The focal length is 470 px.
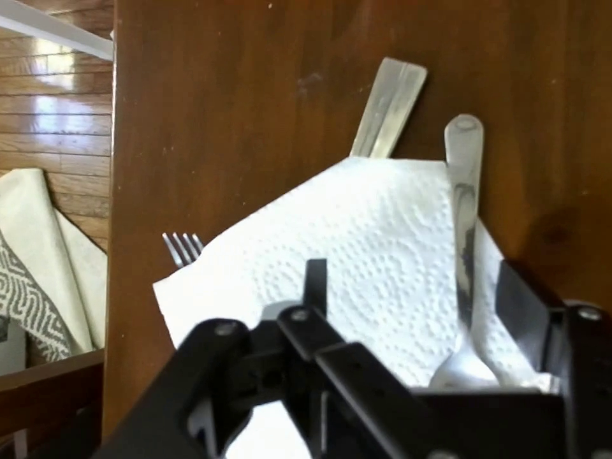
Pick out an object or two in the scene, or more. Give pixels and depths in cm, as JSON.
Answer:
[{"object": "white paper napkin", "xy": [363, 224], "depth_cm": 18.1}, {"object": "dark wood table", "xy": [587, 76], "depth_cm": 15.3}]

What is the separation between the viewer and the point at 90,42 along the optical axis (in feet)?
3.851

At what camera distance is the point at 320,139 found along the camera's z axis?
19.6 cm

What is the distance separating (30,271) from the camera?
4.685ft

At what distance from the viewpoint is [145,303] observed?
24.3 cm

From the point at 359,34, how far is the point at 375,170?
0.056 meters

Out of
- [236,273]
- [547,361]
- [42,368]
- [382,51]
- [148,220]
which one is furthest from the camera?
[42,368]

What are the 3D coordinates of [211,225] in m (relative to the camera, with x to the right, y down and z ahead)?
(-0.044, -0.002, 0.223)

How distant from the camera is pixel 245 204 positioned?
214 mm

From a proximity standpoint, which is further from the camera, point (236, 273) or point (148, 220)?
point (148, 220)

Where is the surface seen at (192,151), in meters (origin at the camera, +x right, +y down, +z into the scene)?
(-0.054, -0.037, 0.226)

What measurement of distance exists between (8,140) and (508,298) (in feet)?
5.596

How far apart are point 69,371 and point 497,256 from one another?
0.334 metres

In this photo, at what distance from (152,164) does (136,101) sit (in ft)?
0.108

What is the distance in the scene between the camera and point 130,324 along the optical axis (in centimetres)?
24.8

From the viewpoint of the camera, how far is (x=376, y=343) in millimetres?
179

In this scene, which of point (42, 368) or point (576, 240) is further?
point (42, 368)

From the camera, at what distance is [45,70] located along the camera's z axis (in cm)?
141.7
